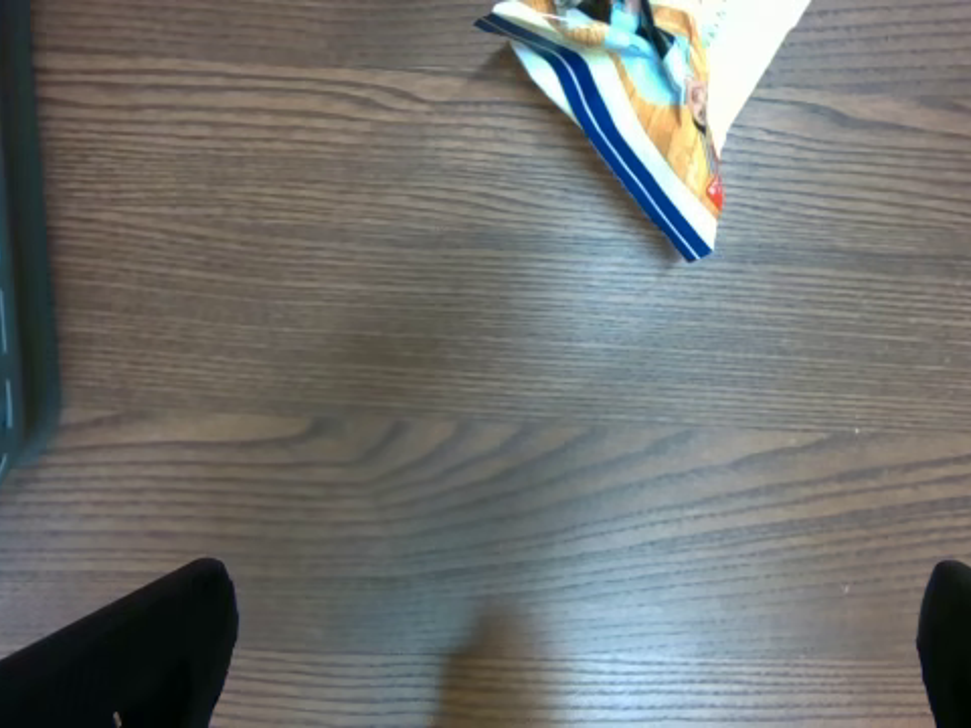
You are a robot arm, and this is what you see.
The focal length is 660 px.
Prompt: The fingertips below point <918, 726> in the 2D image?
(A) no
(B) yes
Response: (A)

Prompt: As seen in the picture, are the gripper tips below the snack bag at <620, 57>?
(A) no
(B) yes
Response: (B)

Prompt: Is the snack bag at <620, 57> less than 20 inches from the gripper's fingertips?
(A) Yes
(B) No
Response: (A)

